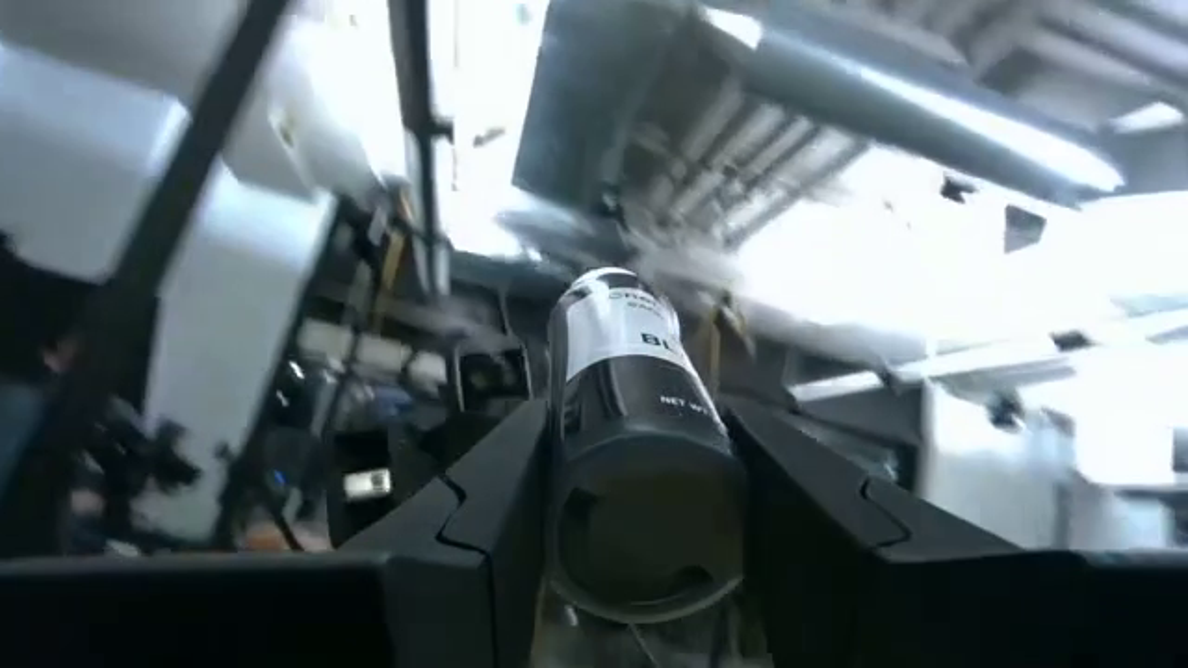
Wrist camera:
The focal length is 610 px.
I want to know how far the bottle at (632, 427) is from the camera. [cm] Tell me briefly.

The depth of the bottle at (632, 427) is 8.1 cm.

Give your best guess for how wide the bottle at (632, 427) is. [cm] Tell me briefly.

The width of the bottle at (632, 427) is 2.5 cm.

